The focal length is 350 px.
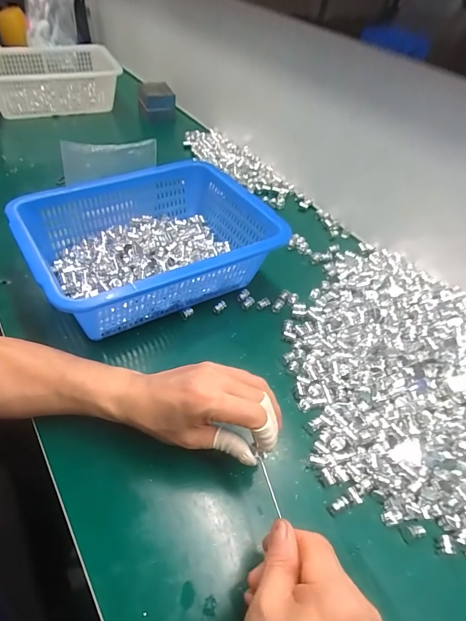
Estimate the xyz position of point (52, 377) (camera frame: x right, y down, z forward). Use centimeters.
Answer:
(-16.8, 6.2, 30.3)

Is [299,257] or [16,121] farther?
[16,121]

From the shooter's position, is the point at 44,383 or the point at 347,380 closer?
the point at 44,383

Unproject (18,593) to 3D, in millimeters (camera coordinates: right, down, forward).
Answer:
(-268, 353, 355)

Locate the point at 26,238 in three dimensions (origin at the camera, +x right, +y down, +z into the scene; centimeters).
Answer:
(-23.1, -7.9, 38.7)

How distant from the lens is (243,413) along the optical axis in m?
0.271

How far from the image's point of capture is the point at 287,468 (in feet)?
1.146

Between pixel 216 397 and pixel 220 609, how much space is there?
174mm

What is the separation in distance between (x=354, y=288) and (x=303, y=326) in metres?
0.109

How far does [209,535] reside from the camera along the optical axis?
28.4 cm

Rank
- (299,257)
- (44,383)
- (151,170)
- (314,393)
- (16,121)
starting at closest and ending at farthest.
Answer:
(44,383) → (314,393) → (151,170) → (299,257) → (16,121)

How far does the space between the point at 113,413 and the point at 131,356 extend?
0.141 meters

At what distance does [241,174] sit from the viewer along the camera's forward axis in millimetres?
759

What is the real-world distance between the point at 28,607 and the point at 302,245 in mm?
644

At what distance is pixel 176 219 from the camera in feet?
1.875

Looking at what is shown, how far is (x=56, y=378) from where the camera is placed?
0.992 ft

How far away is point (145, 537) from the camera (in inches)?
10.69

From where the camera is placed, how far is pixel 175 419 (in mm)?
275

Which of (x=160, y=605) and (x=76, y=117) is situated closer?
(x=160, y=605)

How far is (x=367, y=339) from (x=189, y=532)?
300 millimetres

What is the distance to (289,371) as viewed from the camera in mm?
427

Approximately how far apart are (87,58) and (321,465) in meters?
1.089

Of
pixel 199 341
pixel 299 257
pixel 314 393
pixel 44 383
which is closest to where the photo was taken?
pixel 44 383
